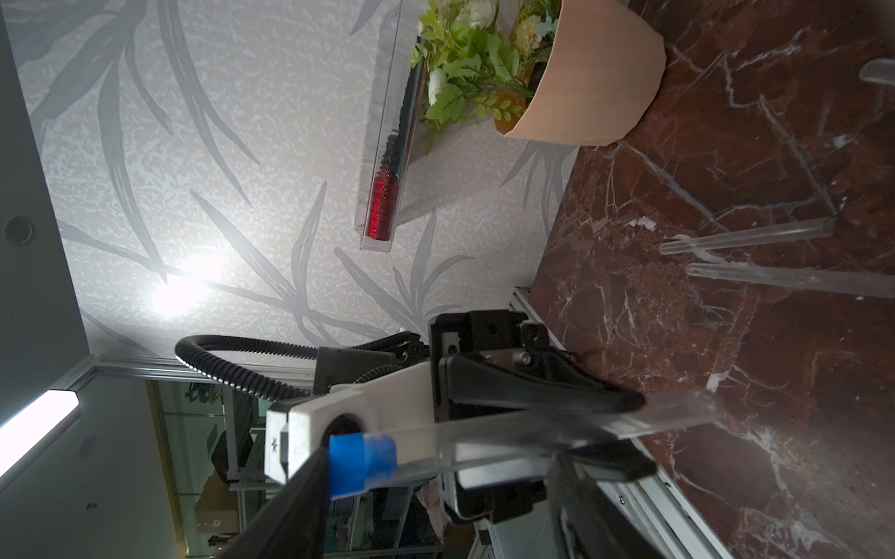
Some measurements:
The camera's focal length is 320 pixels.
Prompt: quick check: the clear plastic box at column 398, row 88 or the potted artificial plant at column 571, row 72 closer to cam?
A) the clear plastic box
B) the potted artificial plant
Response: B)

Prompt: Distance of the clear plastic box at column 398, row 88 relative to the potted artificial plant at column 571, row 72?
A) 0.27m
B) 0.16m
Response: A)

